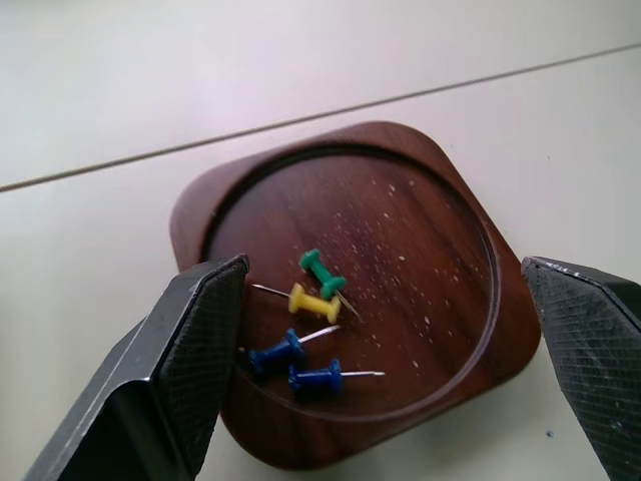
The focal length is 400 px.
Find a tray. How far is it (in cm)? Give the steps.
Pixel: (371, 194)
Opposite edges: (312, 139), (398, 432)
Size in pixels = √((398 − 312)² + (432 − 139)²) = 305 px
Actual size ≈ 10.4 cm
Depth = focal length × actual size / size in pixels = 400 × 10.4 / 305 = 13.6 cm
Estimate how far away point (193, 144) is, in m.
0.162
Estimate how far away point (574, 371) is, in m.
0.079
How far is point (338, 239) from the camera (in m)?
0.139
